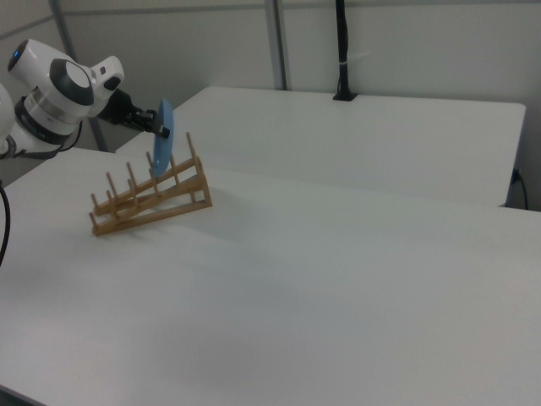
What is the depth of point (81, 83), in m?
0.928
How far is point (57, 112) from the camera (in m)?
0.909
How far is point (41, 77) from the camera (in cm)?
90.5
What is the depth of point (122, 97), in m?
1.077
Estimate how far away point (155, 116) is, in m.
1.114
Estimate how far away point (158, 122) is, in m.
1.146
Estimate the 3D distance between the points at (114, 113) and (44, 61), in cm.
18.0
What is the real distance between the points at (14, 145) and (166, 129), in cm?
37.8
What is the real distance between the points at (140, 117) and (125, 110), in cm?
3.7
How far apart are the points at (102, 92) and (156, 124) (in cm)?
15.3
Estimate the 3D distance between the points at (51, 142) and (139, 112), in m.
0.215
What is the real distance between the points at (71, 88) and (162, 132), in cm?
29.6
